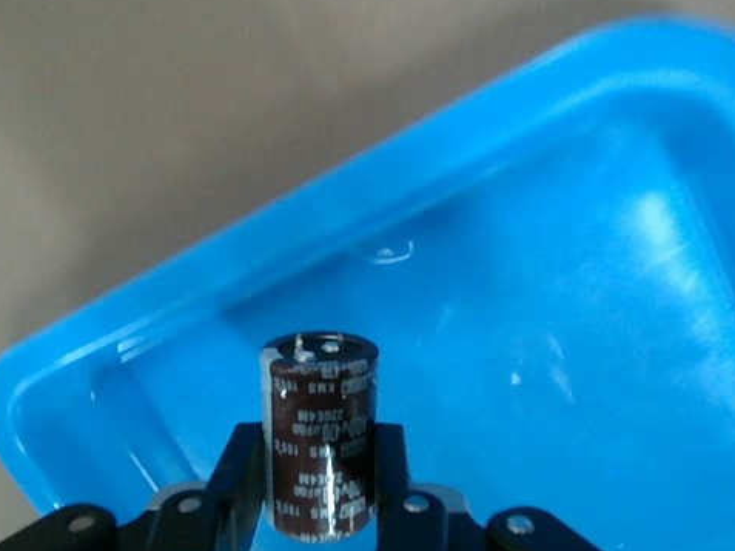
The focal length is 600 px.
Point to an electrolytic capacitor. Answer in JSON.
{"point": [318, 433]}
